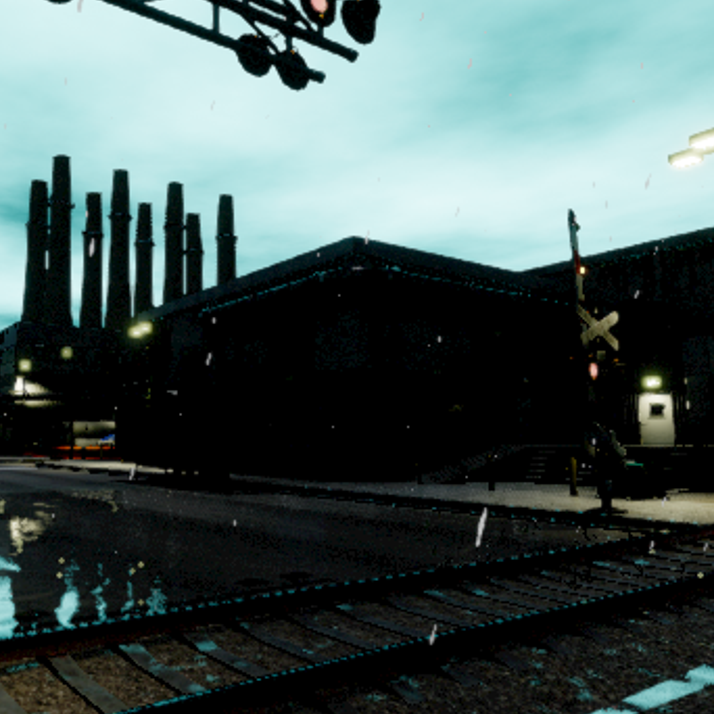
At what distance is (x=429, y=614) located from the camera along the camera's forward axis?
7892 mm

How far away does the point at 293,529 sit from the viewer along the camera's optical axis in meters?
15.7

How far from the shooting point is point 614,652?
694 centimetres

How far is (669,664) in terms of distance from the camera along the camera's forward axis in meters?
6.83

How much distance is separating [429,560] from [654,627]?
185 inches

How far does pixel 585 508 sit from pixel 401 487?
27.0ft

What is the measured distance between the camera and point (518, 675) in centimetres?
608

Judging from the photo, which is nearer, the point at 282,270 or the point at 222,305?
the point at 282,270

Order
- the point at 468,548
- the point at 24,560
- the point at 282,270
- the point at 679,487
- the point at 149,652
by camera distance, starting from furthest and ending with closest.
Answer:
the point at 282,270 > the point at 679,487 > the point at 468,548 > the point at 24,560 > the point at 149,652

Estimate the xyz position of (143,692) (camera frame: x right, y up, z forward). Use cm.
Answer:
(-175, -270, 515)

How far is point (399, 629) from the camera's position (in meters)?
7.23

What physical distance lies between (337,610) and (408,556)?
188 inches

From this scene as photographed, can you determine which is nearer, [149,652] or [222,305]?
[149,652]

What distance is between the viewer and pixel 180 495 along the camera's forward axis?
24183 millimetres

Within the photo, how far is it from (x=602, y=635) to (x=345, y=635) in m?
2.58

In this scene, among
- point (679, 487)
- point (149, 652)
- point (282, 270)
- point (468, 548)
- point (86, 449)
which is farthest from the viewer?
point (86, 449)

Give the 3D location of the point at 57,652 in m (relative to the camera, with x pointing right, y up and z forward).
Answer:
(-2.68, -2.63, 5.56)

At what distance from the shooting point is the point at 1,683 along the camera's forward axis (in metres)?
4.97

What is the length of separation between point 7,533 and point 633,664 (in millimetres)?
12786

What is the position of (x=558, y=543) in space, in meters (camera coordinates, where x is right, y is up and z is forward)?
(3.84, -3.75, 14.34)

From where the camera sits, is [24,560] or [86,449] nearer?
[24,560]

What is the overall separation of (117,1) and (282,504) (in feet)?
53.1

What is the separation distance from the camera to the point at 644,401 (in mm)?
35929
